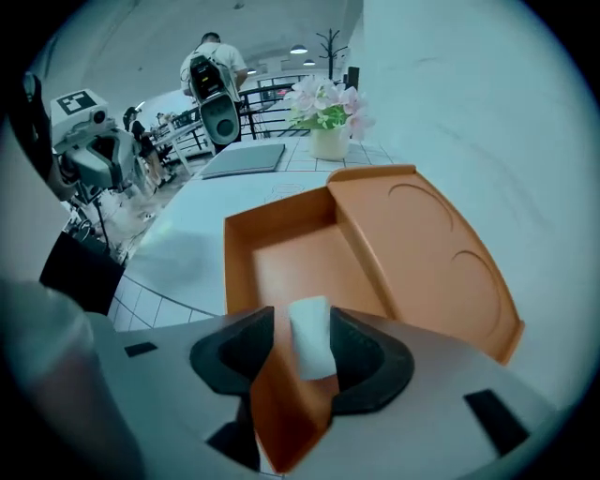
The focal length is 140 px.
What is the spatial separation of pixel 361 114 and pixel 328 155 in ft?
0.417

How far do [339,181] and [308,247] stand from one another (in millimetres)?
92

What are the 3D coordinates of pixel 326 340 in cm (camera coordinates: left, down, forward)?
(-2.0, 7.9, 9.4)

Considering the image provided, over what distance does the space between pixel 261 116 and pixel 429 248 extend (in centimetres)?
310.1

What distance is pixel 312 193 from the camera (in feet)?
0.544

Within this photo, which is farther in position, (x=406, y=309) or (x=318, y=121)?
(x=318, y=121)

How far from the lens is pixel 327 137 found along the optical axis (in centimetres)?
28.1

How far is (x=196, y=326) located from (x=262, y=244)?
14.1cm

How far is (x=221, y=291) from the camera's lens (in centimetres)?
16.5

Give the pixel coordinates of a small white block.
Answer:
[310,337]

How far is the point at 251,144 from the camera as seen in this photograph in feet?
1.425

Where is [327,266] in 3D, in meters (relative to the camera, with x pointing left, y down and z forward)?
(-0.032, 0.034, 0.167)

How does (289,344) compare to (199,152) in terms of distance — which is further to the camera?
(199,152)

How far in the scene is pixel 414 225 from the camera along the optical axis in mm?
119

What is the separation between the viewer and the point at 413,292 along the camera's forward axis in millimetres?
86

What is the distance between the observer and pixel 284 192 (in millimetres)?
265

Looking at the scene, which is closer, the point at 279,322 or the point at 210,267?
the point at 279,322

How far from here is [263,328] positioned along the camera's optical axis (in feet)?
0.271
